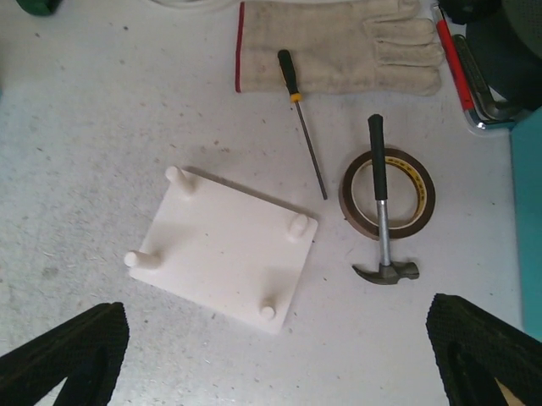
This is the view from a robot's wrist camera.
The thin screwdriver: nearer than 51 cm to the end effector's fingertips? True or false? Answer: True
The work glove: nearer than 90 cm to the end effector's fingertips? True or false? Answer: True
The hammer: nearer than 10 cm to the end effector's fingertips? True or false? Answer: False
